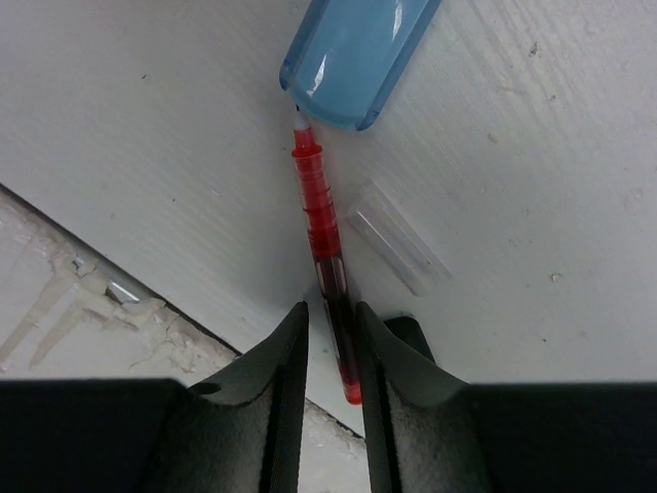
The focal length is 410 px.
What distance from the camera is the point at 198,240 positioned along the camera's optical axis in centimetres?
13.7

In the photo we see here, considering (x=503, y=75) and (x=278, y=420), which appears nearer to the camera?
(x=278, y=420)

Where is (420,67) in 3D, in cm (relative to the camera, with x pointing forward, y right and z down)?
(10.5, 2.2, -4.8)

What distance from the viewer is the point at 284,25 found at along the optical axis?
10.1 centimetres

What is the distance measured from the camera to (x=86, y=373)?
0.17 m

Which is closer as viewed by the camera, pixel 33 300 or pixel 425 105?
pixel 425 105

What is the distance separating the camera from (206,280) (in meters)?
0.15

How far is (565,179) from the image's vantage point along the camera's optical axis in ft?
0.39

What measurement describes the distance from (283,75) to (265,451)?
0.08 metres

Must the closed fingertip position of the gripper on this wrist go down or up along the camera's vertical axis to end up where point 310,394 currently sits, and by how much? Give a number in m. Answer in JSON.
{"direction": "down", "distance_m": 0.045}

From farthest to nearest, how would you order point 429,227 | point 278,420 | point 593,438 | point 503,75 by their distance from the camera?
point 429,227, point 503,75, point 278,420, point 593,438

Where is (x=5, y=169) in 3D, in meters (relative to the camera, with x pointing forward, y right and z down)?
(0.126, -0.104, -0.026)

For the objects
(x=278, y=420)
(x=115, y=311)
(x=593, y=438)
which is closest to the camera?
(x=593, y=438)

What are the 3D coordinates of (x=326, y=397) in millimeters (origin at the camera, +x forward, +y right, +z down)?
(179, -4, 65)

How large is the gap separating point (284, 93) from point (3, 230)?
0.339ft

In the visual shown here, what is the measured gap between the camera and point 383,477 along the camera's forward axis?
0.265 ft

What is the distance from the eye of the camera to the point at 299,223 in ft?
0.43

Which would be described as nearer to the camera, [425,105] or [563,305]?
[425,105]

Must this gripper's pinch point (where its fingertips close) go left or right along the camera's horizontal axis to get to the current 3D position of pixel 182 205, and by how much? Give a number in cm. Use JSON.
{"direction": "left", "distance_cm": 4.8}

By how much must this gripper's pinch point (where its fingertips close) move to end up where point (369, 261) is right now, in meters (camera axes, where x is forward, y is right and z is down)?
(-0.010, 0.013, -0.015)

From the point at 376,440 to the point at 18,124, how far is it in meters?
0.13

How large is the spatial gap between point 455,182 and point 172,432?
106 mm

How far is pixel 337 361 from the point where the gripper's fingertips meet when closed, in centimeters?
2.8

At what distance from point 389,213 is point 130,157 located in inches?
3.20

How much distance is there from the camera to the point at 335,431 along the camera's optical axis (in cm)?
19.0

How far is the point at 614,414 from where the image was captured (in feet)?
0.11

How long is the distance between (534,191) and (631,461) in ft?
0.35
